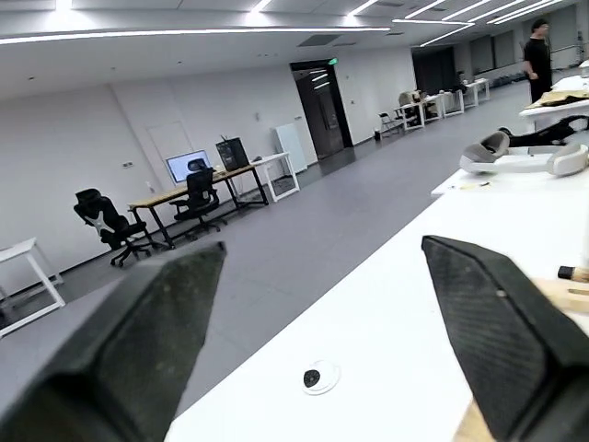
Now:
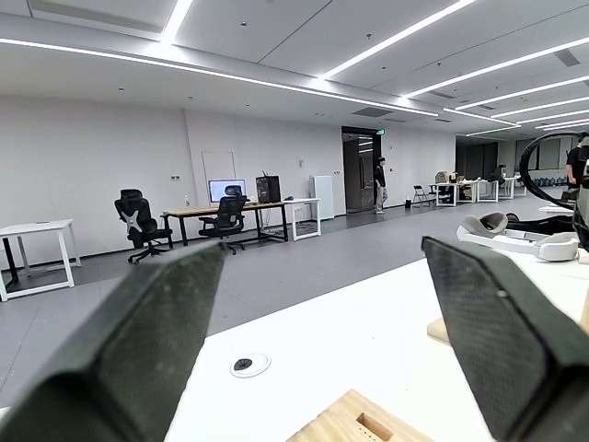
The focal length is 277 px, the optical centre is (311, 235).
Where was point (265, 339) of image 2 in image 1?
[320, 340]
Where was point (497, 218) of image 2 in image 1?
[497, 139]
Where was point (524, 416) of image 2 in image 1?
on the gripper
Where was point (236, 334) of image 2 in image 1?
[287, 342]
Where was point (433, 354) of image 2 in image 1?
hidden
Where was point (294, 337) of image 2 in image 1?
[349, 329]
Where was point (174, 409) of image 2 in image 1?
on the gripper
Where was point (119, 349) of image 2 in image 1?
on the gripper
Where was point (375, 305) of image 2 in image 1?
[412, 269]
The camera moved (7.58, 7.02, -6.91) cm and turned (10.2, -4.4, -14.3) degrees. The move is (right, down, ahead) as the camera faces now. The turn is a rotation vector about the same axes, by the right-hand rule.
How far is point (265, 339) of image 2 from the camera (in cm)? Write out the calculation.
Match in image 1: (320, 340)
Lens distortion: small
With the camera's turn undone = (320, 340) rotated by (-10.2, 4.4, 14.3) degrees = (308, 403)
Shift in y = 403 - 339 = 64 px
Pixels from centre = 403 - 235 = 168 px
Depth = (focal length * move down - pixels from centre * move ahead) / shift = (277 * 7.02 - 168 * (-6.91)) / 64 = (1944.54 - (-1160.88)) / 64 = 3105.42 / 64 = 48.5 cm
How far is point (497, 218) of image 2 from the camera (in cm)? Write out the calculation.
Match in image 1: (497, 139)
Lens distortion: small
With the camera's turn undone = (497, 139) rotated by (-10.2, 4.4, 14.3) degrees = (536, 239)
Shift in x = 536 - 497 = 39 px
Pixels from centre = 536 - 311 = 225 px
Depth = (focal length * move right - pixels from centre * move ahead) / shift = (277 * 7.58 - 225 * (-6.91)) / 39 = (2099.66 - (-1554.75)) / 39 = 3654.41 / 39 = 93.7 cm
